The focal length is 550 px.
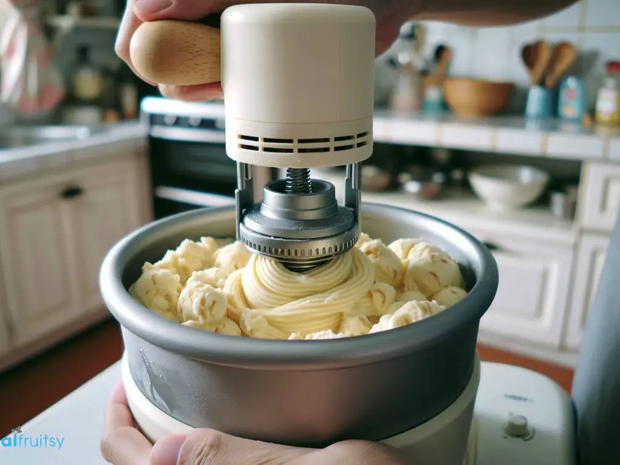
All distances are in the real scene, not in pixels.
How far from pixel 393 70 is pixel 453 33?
32 cm

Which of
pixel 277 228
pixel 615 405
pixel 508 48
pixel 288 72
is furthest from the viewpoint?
pixel 508 48

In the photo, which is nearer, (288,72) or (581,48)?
(288,72)

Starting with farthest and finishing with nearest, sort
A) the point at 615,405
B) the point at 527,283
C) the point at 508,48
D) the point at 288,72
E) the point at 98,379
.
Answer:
the point at 508,48 > the point at 527,283 > the point at 98,379 > the point at 615,405 > the point at 288,72

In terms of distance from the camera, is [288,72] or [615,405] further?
[615,405]

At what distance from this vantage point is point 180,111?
2.28 m

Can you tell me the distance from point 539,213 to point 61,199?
5.52 ft

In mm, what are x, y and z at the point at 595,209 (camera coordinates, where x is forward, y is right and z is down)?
(1740, 900, -71)

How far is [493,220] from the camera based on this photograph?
1.90 meters

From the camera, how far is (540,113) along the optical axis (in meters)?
2.16

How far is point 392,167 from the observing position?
2.26 m

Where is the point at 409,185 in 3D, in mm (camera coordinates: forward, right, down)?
(2089, 376, -179)

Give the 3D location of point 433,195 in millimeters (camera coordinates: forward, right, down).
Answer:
(2085, 467, -139)

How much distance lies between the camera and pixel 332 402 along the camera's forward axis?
1.20 ft

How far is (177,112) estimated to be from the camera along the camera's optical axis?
2.29 m

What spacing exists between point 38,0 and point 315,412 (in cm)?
249

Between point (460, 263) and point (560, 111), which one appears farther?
point (560, 111)

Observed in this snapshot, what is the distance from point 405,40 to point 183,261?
2098mm

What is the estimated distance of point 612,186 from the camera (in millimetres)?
1703

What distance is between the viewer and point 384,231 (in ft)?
2.12

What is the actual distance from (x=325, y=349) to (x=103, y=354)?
6.25 feet

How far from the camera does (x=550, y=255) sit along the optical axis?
1839 millimetres

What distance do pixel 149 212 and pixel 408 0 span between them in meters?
2.00
